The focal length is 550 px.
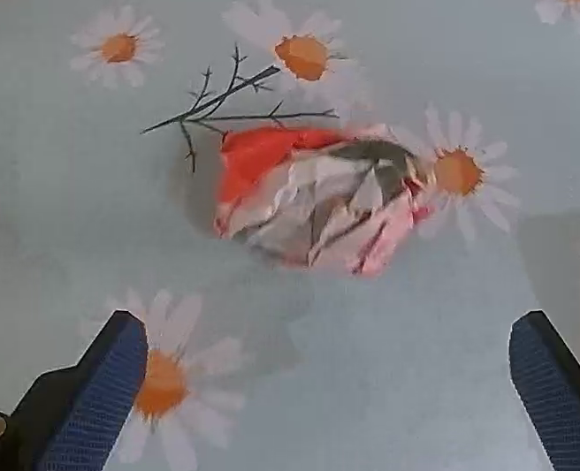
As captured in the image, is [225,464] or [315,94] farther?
[315,94]

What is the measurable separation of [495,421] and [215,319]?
0.341ft

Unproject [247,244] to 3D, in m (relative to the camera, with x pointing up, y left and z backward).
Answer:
(-0.003, 0.015, -0.188)

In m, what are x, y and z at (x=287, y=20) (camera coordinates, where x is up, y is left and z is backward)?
(0.088, 0.002, -0.214)

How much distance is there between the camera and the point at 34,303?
177mm

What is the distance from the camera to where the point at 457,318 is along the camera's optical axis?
0.610 feet

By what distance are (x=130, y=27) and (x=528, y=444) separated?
224 millimetres

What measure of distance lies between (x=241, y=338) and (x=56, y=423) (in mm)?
105

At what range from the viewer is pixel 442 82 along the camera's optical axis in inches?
8.29

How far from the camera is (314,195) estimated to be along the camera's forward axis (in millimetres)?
155

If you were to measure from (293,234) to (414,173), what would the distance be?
40mm

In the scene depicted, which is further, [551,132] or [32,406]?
[551,132]

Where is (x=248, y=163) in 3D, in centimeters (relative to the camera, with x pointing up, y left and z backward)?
(2.1, 1.2, -16.3)

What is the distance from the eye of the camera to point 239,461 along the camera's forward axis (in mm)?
169

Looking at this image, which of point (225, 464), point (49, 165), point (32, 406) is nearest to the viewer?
point (32, 406)

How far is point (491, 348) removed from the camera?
0.602ft

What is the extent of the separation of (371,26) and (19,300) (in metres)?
0.176

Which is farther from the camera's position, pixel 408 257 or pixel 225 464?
pixel 408 257

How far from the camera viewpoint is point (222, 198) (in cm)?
16.3

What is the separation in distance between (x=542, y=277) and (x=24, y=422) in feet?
0.590

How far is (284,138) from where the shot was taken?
16.3cm

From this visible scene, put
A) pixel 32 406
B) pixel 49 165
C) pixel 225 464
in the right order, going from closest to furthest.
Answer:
pixel 32 406, pixel 225 464, pixel 49 165

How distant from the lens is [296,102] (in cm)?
20.4
